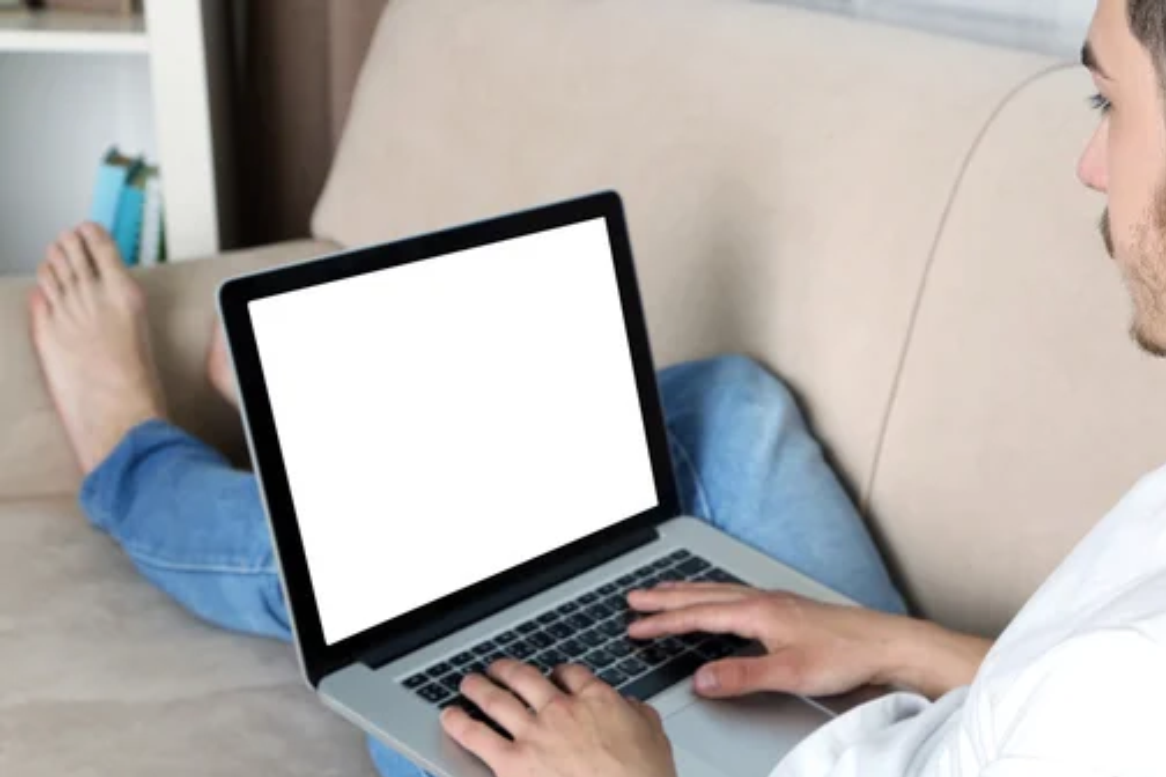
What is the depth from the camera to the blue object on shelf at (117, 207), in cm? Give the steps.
Edges: (139, 157), (127, 265)
Real size parallel to the image plane ~ 13.8 cm
Size in pixels = sqrt((139 - 127)**2 + (265 - 157)**2) = 109 px
Focal length ~ 1550 px
Distance from the camera = focal length * real size / size in pixels = 1550 * 13.8 / 109 = 196.2 cm
